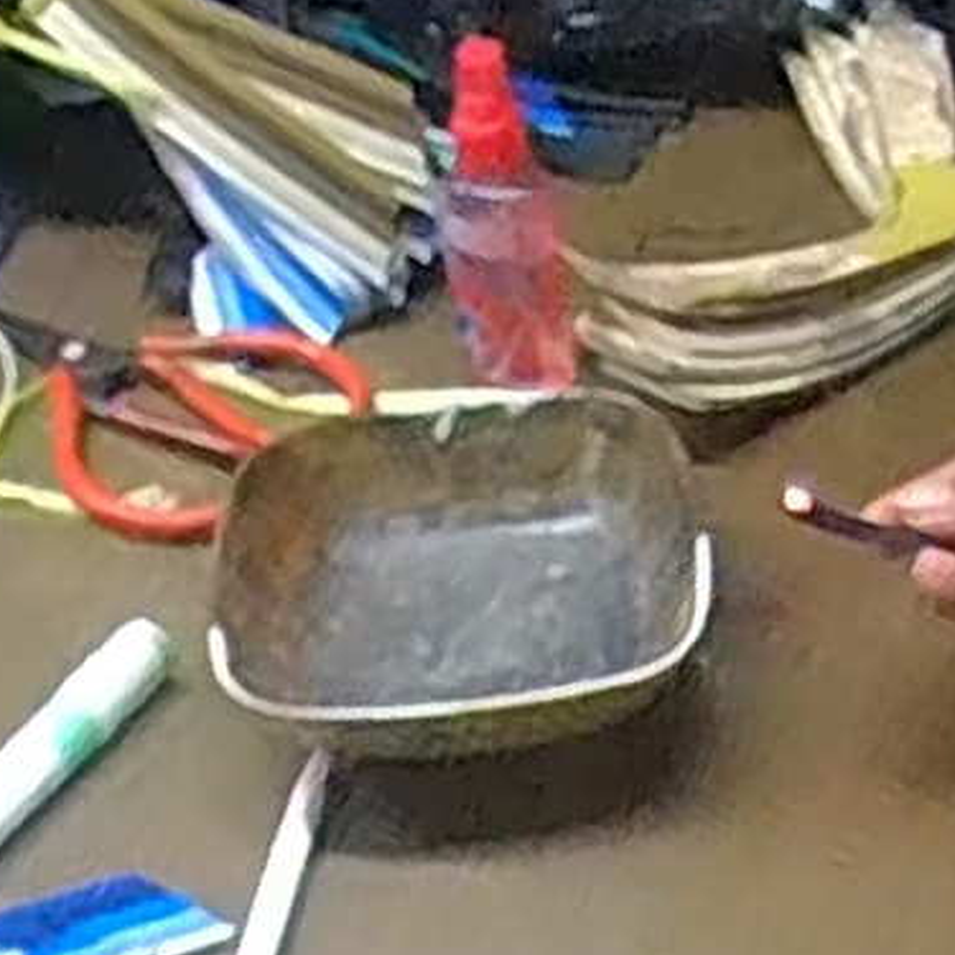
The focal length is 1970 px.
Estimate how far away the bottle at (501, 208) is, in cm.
62.1
